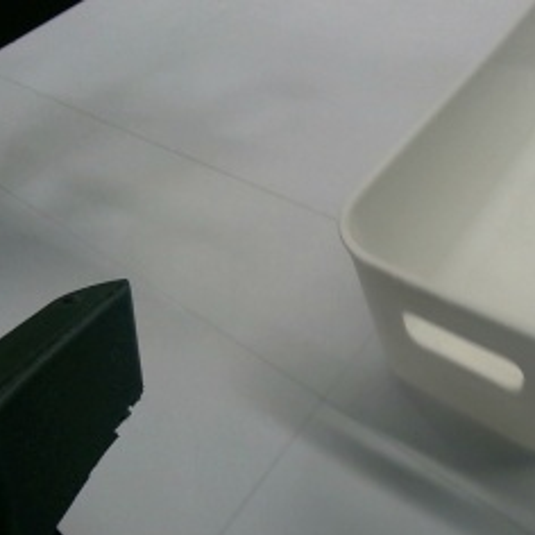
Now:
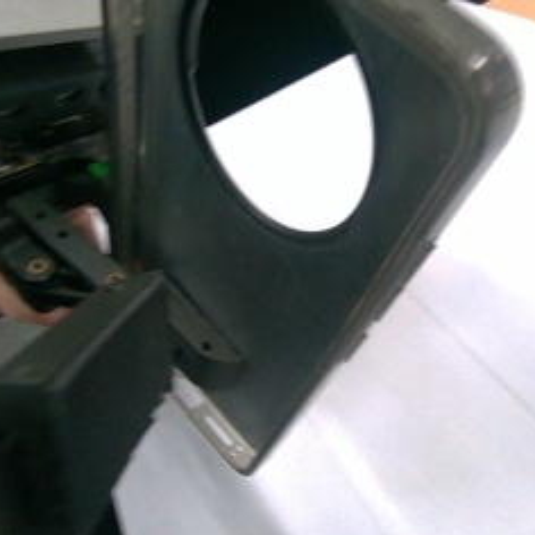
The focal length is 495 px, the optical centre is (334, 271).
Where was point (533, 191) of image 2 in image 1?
[233, 57]
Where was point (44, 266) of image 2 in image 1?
out of view
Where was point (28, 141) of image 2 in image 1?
out of view
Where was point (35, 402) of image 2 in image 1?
on the gripper
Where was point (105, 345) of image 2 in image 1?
on the gripper
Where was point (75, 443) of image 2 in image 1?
on the gripper
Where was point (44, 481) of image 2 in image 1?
on the gripper
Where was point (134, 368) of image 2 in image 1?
on the gripper
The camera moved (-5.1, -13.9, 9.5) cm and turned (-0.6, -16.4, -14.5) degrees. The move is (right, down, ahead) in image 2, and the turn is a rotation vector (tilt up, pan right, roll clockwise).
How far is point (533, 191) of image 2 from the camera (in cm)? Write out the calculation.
Match in image 1: (233, 57)
Lens distortion: small
With the camera's turn undone = (233, 57) rotated by (0.6, 16.4, 14.5) degrees = (432, 51)
Disparity in y = 51 - 191 = -140 px
Pixels from centre = 51 - 271 = -220 px
Depth = (focal length * move down - pixels from centre * move ahead) / disparity = (495 * (-13.9) - (-220) * 9.5) / (-140) = (-6880.5 - (-2090)) / (-140) = -4790.5 / (-140) = 34.2 cm
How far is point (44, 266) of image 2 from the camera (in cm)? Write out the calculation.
Match in image 1: out of view, so can't triangulate
Depth by eye ~ 14.8 cm
